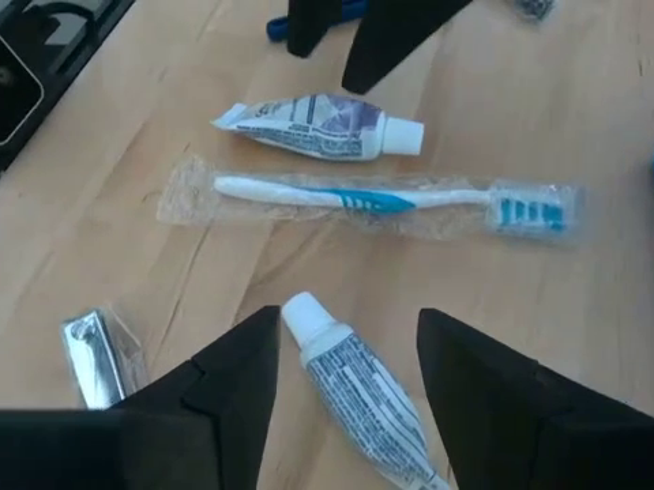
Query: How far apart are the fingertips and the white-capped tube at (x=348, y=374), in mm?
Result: 54 mm
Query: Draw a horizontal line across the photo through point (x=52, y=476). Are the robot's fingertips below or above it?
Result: above
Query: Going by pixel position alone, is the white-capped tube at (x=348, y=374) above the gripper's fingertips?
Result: no
